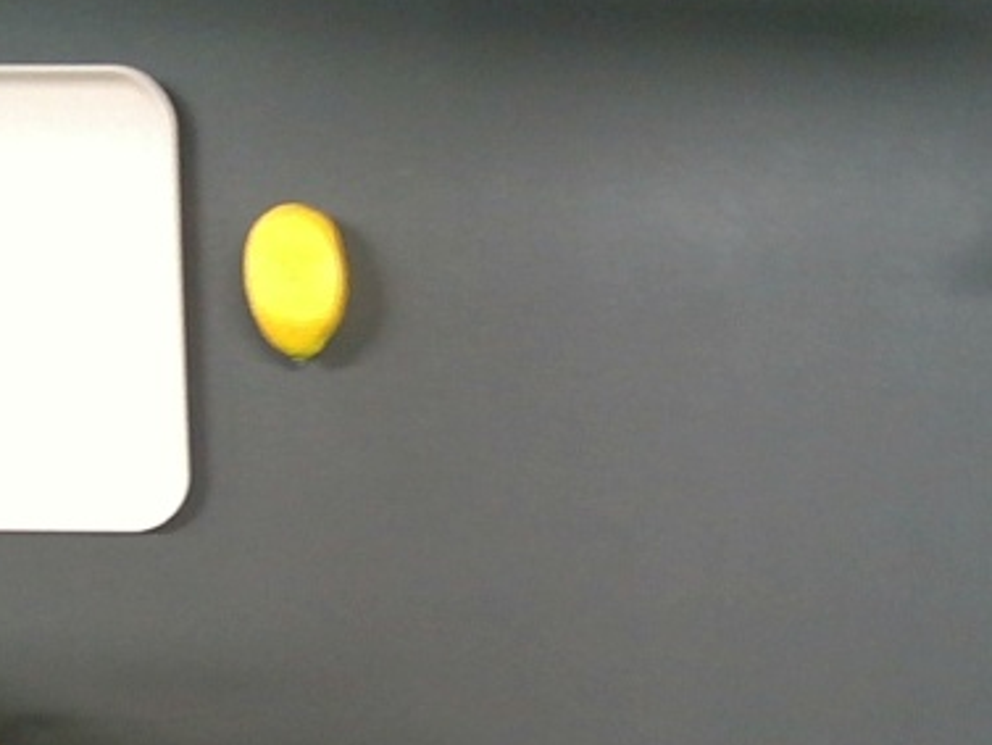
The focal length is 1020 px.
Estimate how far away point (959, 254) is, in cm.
60.0
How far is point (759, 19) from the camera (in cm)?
57.9
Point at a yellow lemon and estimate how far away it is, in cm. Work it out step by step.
Position in the image: (296, 254)
Edges: (288, 203), (304, 358)
Size in pixels = sqrt((304 - 288)^2 + (358 - 203)^2) = 156 px
Real size: about 8.5 cm
Distance from the camera = focal length * real size / size in pixels = 1020 * 8.5 / 156 = 55.6 cm
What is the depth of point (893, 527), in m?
0.62
